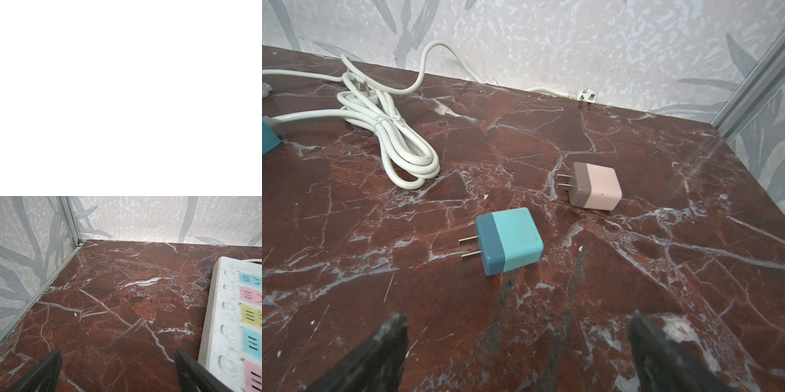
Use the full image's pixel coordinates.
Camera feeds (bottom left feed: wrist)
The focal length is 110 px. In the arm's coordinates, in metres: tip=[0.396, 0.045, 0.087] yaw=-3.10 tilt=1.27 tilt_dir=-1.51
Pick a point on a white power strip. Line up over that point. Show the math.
White power strip: at (246, 322)
Where the gripper would land: (121, 377)
Gap right in the image ~ 0.173 m
Gap up in the image ~ 0.047 m
Image right, in the arm's axes = (cos(yaw), sin(yaw)) = (cos(-3.10), sin(-3.10)) = (-0.999, -0.042)
Image up, in the arm's axes = (-sin(yaw), cos(yaw)) = (0.042, -0.999)
Move = gap right * image right + gap up * image up = 0.173 * (-0.999, -0.042) + 0.047 * (0.042, -0.999) = (-0.171, -0.054) m
New position = tip + move = (0.396, 0.045) + (-0.171, -0.054) = (0.225, -0.009) m
Length of the move = sqrt((-0.171)**2 + (-0.054)**2) = 0.179 m
Lined up to begin with (within 0.02 m)? 0.179 >= 0.02, so no
